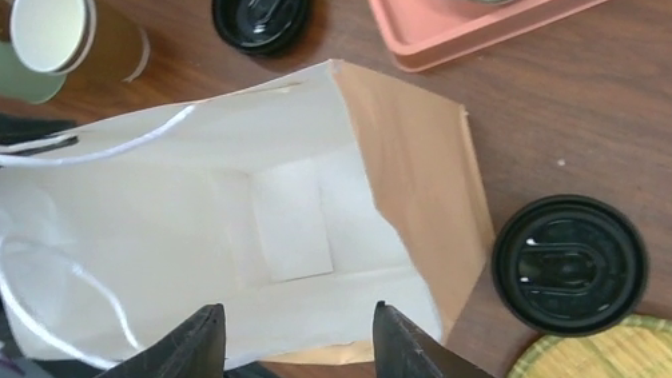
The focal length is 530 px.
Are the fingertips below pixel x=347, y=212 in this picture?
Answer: yes
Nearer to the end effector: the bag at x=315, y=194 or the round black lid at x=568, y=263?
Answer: the round black lid
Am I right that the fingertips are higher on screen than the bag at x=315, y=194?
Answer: no
